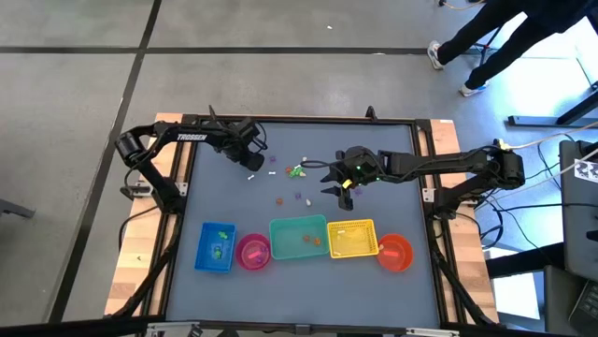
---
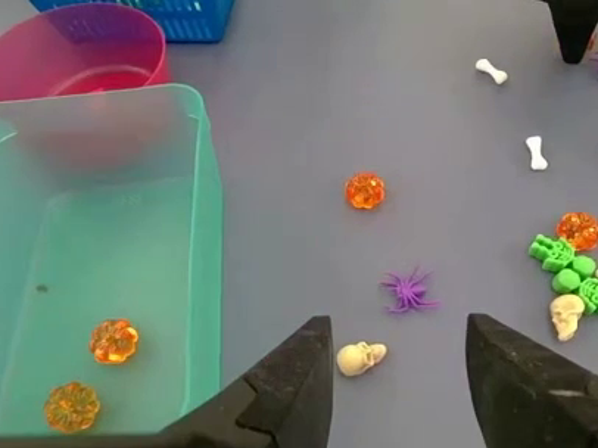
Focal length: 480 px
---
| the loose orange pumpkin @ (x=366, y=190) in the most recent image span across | 2.4 cm. |
